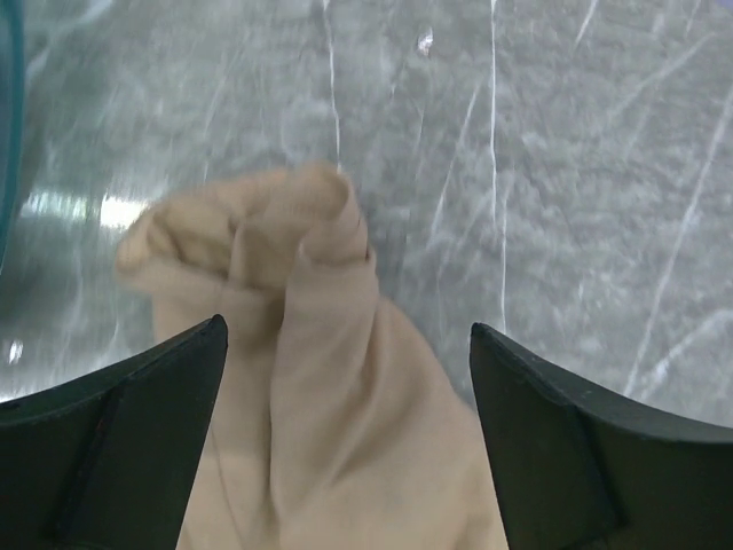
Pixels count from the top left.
| gripper lateral delta to the tan fabric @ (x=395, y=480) | 24 mm to the right |
